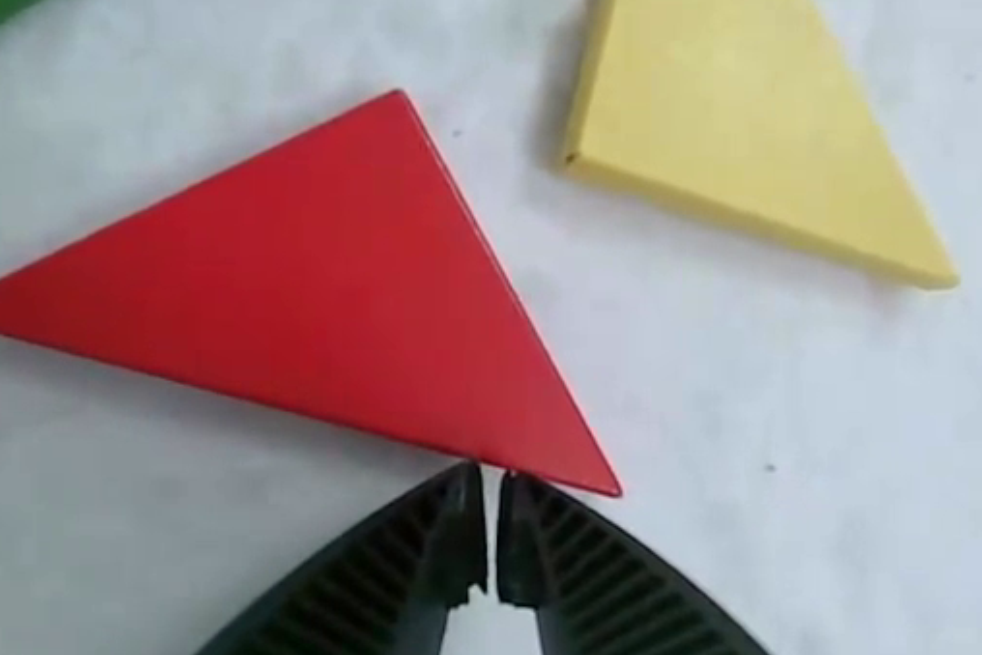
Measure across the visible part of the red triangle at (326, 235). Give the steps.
True span ≈ 4.5 cm
Opposite edges: (280, 408), (361, 106)
Apparent span = sqrt((361 - 280)^2 + (408 - 106)^2) = 313 px
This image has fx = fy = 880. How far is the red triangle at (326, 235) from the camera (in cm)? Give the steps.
Distance = focal length * true span / apparent span = 880 * 4.5 / 313 = 12.7 cm
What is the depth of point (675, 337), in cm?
14.6
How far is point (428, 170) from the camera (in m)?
0.13
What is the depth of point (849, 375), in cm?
15.3
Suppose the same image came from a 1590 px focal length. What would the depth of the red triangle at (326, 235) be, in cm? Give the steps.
Distance = focal length * true span / apparent span = 1590 * 4.5 / 313 = 22.9 cm
